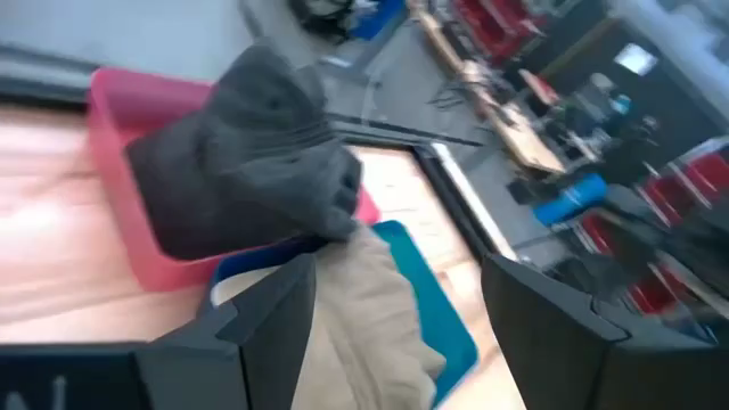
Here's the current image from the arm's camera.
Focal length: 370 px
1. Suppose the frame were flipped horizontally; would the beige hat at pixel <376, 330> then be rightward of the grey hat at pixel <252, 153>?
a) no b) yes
a)
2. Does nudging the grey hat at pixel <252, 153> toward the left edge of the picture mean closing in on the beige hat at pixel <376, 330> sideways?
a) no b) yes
a)
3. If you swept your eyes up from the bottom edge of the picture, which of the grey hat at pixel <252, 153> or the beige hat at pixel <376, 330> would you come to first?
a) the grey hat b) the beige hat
b)
